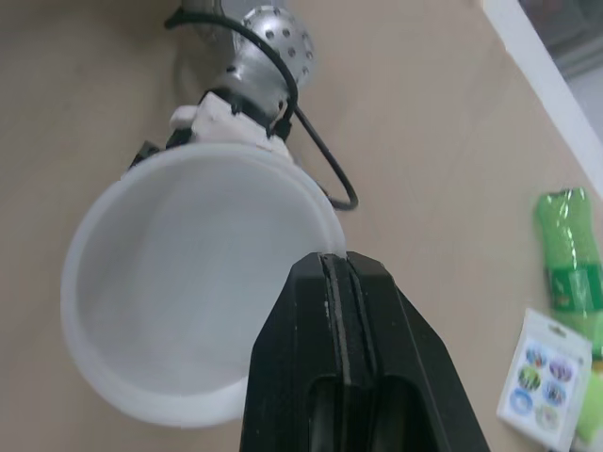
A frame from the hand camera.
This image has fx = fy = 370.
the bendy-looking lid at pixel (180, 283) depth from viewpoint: 11.3 cm.
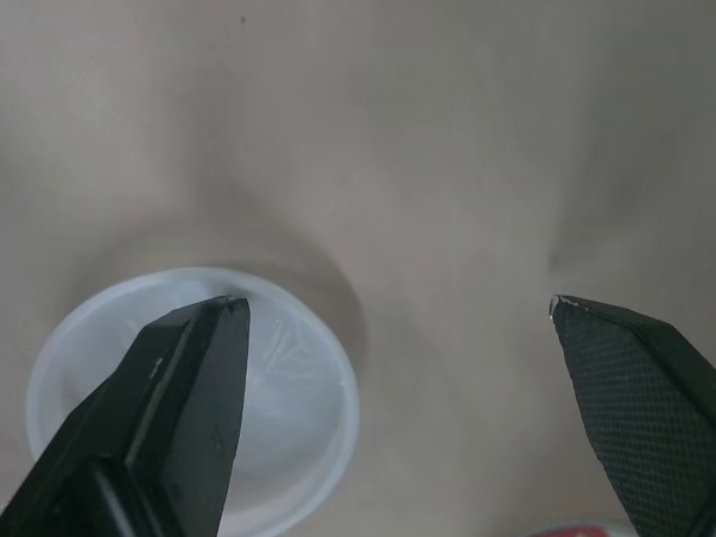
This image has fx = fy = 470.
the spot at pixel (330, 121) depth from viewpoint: 9.7 cm.
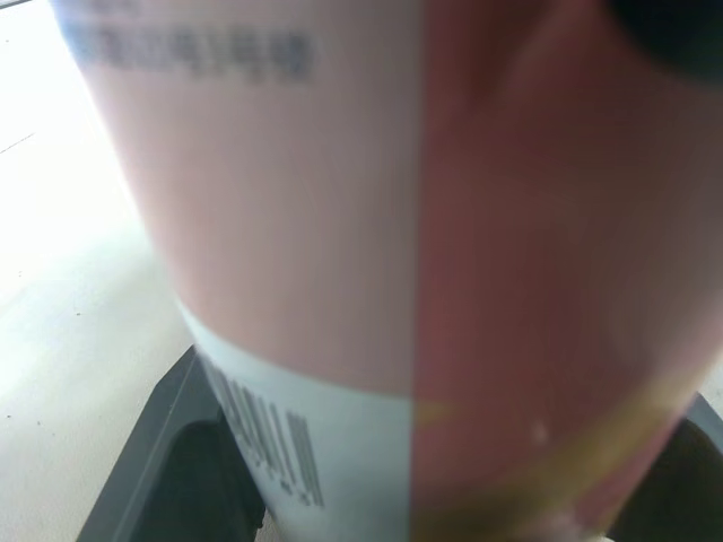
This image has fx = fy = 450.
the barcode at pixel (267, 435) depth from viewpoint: 6.3 cm.
